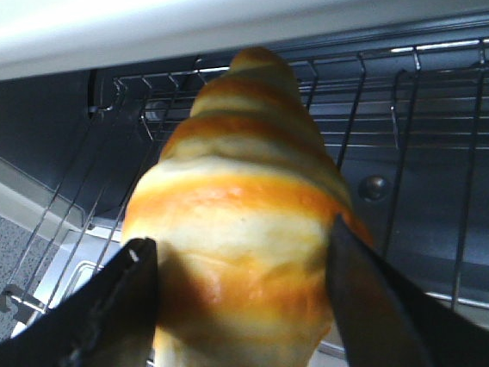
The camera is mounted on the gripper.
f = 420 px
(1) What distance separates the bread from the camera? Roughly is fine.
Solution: The depth is 10 centimeters.
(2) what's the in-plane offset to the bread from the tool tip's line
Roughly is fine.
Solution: 0 centimeters to the left and 2 centimeters up to line up with the bread.
